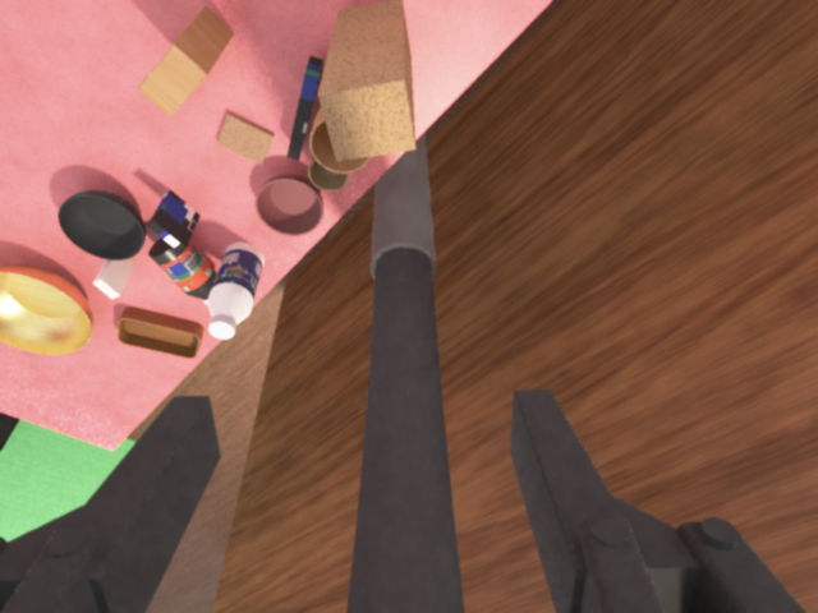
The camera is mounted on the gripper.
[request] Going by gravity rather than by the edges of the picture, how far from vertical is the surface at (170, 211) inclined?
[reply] approx. 0°
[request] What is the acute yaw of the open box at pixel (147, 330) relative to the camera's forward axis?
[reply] approx. 67°
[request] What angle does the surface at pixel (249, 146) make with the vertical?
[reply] approx. 90°
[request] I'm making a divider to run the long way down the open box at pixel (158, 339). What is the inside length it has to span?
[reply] approx. 4 inches
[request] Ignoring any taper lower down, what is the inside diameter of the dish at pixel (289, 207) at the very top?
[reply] approx. 3 inches
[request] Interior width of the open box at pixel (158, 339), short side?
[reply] approx. 2 inches
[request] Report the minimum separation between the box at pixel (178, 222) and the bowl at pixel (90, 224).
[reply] approx. 1 inch
